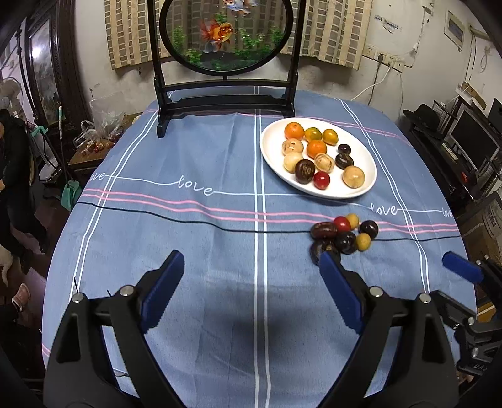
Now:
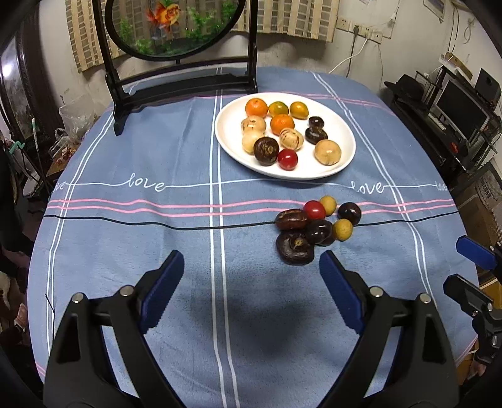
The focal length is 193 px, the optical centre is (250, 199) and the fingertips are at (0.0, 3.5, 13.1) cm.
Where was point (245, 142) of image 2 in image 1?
[287, 162]
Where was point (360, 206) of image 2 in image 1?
[377, 224]
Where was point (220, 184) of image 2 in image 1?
[264, 195]
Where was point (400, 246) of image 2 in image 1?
[408, 260]
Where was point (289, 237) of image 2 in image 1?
[322, 243]
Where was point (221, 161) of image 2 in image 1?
[265, 175]
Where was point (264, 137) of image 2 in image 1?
[304, 160]
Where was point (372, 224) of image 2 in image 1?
[386, 240]
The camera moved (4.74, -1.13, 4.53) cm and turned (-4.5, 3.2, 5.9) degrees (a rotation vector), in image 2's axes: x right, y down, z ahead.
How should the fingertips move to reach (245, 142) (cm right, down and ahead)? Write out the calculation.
In image 1: (287, 162)
Lens distortion: small
Without the rotation = (287, 162) rotated by (4.5, -3.2, -5.9) degrees = (272, 143)
Disparity in x = 272 − 245 = 27 px
Pixels from centre = 272 − 250 = 22 px
Depth = (focal length × move right − pixels from centre × move ahead) ÷ disparity = (193 × 4.74 − 22 × 4.53) ÷ 27 = (914.82 − 99.66) ÷ 27 = 815.16 ÷ 27 = 30.2 cm
Right of the camera ≈ -0.9 cm
Down from the camera ≈ -9.1 cm
Offset = (right, down, depth) − fingertips = (-0.9, -9.1, 30.2) − (0.0, 3.5, 13.1) = (-0.9, -12.6, 17.1) cm
Between the fingers? no
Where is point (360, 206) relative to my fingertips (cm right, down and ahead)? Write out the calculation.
In image 1: (377, 224)
Lens distortion: too large to triangulate
Depth ≈ 26.5 cm
Right of the camera ≈ 17.0 cm
Down from the camera ≈ 1.1 cm
Offset = (right, down, depth) − fingertips = (17.0, 1.1, 26.5) − (0.0, 3.5, 13.1) = (17.0, -2.4, 13.4) cm
Between the fingers? no
